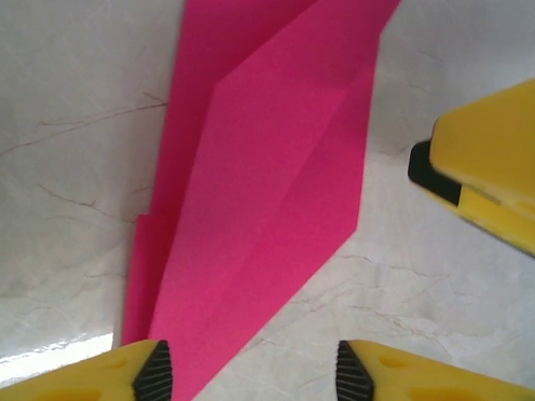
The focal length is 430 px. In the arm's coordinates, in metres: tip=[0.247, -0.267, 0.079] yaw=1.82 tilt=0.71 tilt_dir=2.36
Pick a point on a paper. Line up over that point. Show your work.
Paper: pixel (257, 195)
Going straight down, the gripper lands at: (146, 292)
Error right in the image ≈ 0.044 m
Error up in the image ≈ 0.030 m
Image right, in the arm's axes = (cos(yaw), sin(yaw)) = (cos(1.82), sin(1.82)) = (-0.247, 0.969)
Image up, in the arm's axes = (-sin(yaw), cos(yaw)) = (-0.969, -0.247)
Move = error right × image right + error up × image up = 0.044 × (-0.247, 0.969) + 0.030 × (-0.969, -0.247) = (-0.040, 0.035) m
Goal = tip + move = (0.247, -0.267) + (-0.040, 0.035) = (0.207, -0.232) m
Distance to move = √((-0.040)² + 0.035²) = 0.053 m
Already lined up (within 0.02 m)? 0.053 ≥ 0.02, so no
